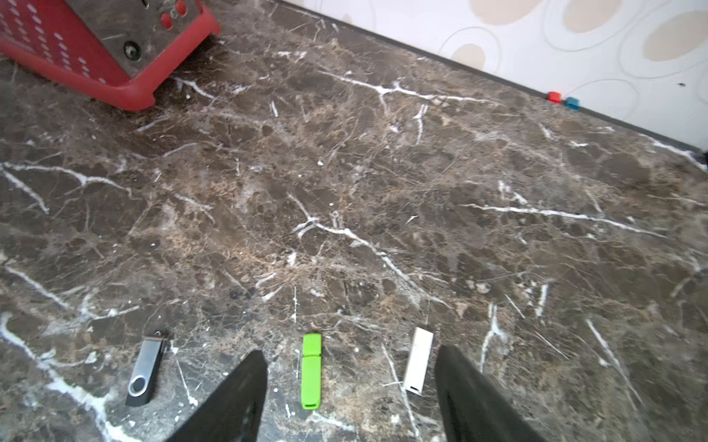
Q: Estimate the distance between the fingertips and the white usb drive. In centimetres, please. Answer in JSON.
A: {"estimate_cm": 19.0}
